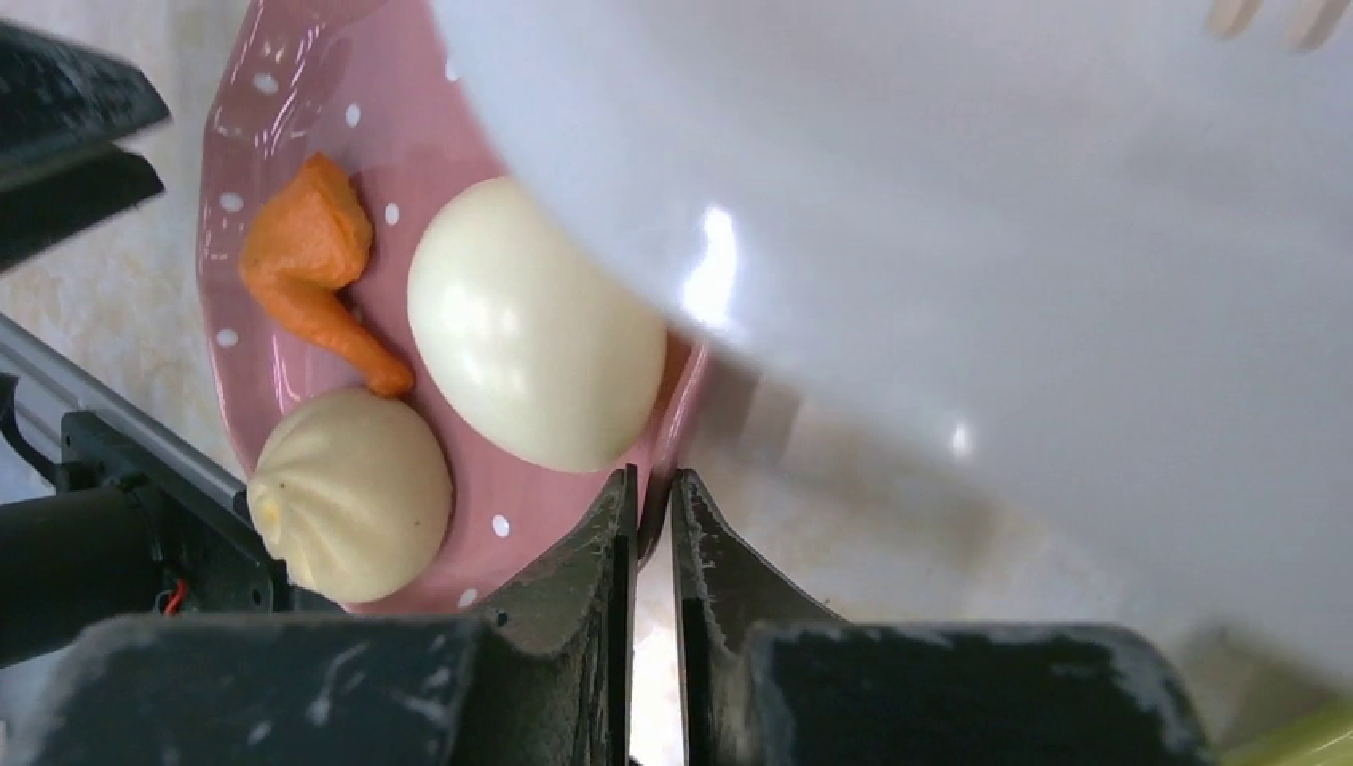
Considering the location of the pink dotted plate seen at <340, 88>, what displacement along the camera's left/right, up/down and forward/back would the egg seen at <538, 339> need to reach it?
left by 7.6 cm, up by 8.1 cm, forward by 7.7 cm
Suppose the fingers open to 3 cm. Is the egg too wide to slip between them? Answer yes or no.
yes
